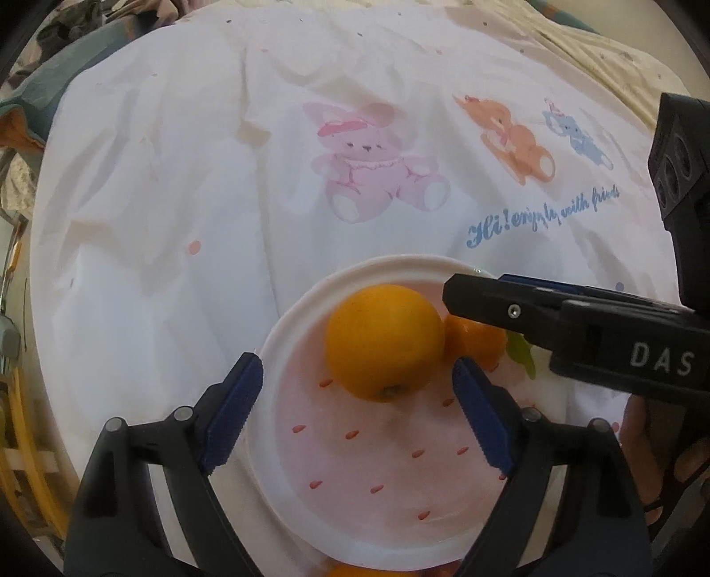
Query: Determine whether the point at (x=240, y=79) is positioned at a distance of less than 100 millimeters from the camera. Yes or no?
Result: no
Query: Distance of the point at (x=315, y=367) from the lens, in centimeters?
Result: Somewhere near 15.4 centimeters.
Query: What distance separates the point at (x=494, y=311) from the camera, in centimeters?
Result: That's 9.7 centimeters.
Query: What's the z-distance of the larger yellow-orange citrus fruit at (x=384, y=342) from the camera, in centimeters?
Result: Somewhere near 11.8 centimeters.
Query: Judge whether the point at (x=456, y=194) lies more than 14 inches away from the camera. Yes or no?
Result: no
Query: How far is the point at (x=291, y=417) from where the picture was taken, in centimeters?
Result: Looks like 14.0 centimeters.
